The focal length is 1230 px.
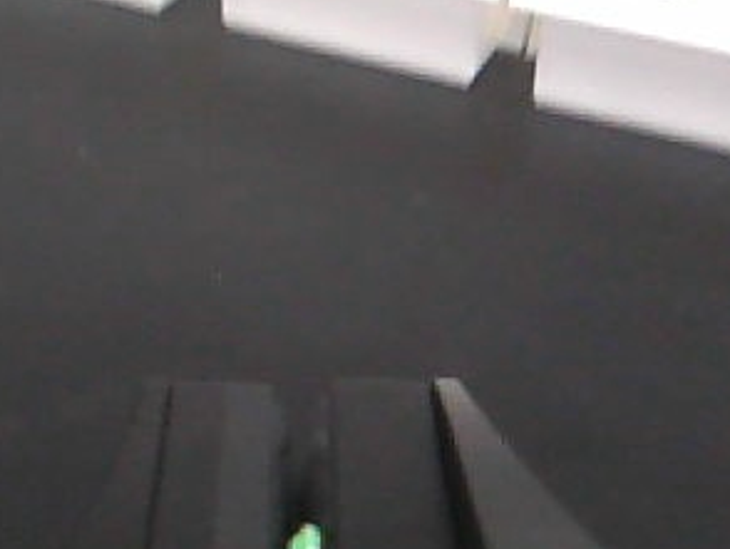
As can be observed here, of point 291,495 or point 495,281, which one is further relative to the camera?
point 495,281

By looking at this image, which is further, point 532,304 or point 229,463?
point 532,304

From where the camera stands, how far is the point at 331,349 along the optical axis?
40.3cm

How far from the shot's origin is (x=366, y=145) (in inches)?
20.03

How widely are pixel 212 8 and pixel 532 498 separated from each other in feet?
1.77

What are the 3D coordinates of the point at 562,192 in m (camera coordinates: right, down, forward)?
(0.078, -0.033, 0.490)

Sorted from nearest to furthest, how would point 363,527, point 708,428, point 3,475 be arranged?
point 363,527
point 3,475
point 708,428

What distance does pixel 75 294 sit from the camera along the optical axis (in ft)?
1.36

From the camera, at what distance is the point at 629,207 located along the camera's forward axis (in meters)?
0.48

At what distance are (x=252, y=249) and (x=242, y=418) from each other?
33.6 centimetres

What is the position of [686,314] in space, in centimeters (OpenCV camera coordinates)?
(10.9, 1.3, 43.2)

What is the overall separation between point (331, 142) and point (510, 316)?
0.13 metres

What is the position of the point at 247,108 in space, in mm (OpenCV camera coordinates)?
(-51, -72, 527)

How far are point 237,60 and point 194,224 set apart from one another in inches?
5.35

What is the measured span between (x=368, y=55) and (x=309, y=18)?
1.30 inches

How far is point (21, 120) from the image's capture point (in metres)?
0.51

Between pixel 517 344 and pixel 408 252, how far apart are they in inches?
2.32

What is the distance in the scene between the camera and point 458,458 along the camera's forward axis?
0.339 ft

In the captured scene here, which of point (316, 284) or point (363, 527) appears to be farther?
point (316, 284)

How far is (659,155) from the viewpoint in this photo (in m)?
0.52

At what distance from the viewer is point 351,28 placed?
561 mm

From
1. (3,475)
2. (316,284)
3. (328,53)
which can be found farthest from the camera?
(328,53)

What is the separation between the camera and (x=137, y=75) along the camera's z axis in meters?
0.55
